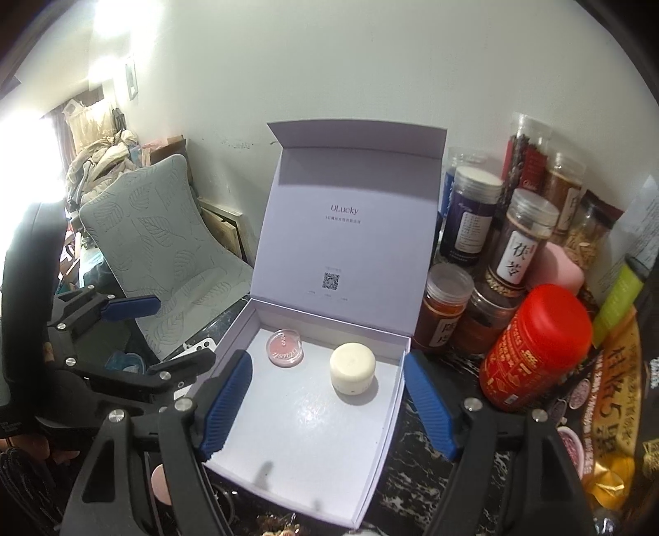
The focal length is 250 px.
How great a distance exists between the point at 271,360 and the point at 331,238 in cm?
18.0

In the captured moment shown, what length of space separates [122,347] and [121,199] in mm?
698

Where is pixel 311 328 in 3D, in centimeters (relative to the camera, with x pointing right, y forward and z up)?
(-2.2, 34.2, -5.8)

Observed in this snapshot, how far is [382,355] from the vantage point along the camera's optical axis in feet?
1.07

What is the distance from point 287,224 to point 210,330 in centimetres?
21.3

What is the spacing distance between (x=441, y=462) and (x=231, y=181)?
933mm

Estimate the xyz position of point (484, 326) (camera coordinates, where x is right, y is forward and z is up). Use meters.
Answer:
(0.198, 0.275, -0.052)

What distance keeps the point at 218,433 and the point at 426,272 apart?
26.7 cm

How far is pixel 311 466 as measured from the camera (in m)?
0.23

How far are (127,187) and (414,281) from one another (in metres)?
0.93

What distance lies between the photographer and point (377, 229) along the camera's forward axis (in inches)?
11.53

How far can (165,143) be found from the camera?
83.4 cm

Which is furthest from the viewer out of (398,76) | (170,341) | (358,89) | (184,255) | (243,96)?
(184,255)

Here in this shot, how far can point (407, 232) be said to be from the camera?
0.926 feet

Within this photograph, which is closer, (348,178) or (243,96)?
(348,178)

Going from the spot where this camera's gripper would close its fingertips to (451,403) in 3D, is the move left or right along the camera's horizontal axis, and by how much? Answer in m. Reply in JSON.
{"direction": "right", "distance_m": 0.041}

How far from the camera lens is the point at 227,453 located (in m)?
0.24

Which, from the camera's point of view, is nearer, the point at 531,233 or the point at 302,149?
the point at 531,233

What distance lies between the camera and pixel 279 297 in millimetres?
333

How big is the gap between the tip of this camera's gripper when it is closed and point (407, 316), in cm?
18.2

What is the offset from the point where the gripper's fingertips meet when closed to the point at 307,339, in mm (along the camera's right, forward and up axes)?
(-31, 229, -41)

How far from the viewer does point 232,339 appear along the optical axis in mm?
319

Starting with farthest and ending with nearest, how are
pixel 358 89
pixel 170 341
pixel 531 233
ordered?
1. pixel 170 341
2. pixel 358 89
3. pixel 531 233

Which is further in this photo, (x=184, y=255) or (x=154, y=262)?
(x=184, y=255)

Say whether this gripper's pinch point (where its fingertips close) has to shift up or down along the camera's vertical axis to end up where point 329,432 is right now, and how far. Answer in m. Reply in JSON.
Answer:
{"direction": "down", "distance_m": 0.135}

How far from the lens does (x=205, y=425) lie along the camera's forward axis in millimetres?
62

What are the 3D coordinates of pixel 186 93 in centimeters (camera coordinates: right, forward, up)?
(-55.3, 66.1, 75.0)
